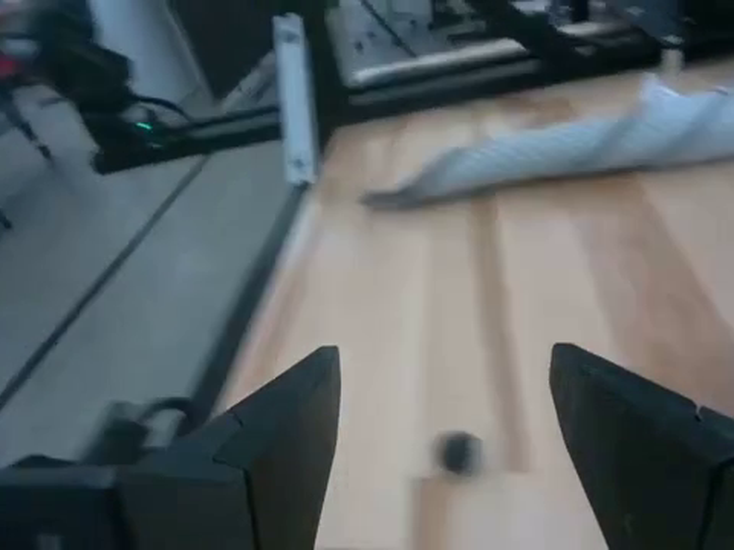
Q: depth from camera for the dark ball at (x=461, y=449)
Answer in a sentence.
A: Along the camera's viewing axis, the dark ball at (x=461, y=449) is 180 millimeters out.
Q: depth from camera for point (x=46, y=286)
Answer in a sentence.
A: Along the camera's viewing axis, point (x=46, y=286) is 2269 millimeters out.
Q: depth from camera for point (x=500, y=190)
Answer in a sentence.
A: Along the camera's viewing axis, point (x=500, y=190) is 326 millimeters out.
Q: depth from camera for point (x=433, y=364)
Answer in a sentence.
A: Along the camera's viewing axis, point (x=433, y=364) is 227 millimeters out.
Q: depth from camera for point (x=178, y=48)
Answer in a sentence.
A: Along the camera's viewing axis, point (x=178, y=48) is 3346 millimeters out.
Q: depth from camera for point (x=539, y=274)
Answer in a sentence.
A: Along the camera's viewing axis, point (x=539, y=274) is 255 millimeters out.
Q: What depth does the camera see point (x=9, y=280) at? Answer in a sentence.
A: Relative to the camera, point (x=9, y=280) sits at a depth of 2410 millimeters.
